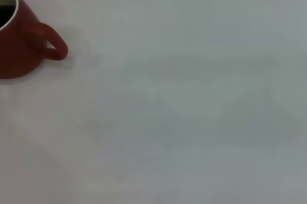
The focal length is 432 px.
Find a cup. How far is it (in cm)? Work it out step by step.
Pixel: (11, 45)
Endpoints: (23, 0), (23, 75)
Span in pixels = 75 - 0 = 75 px
Physical span ~ 9.2 cm
Distance = focal length * physical span / span in pixels = 432 * 9.2 / 75 = 53.0 cm
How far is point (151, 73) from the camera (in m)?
0.539
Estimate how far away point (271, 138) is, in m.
0.500
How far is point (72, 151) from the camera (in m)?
0.490
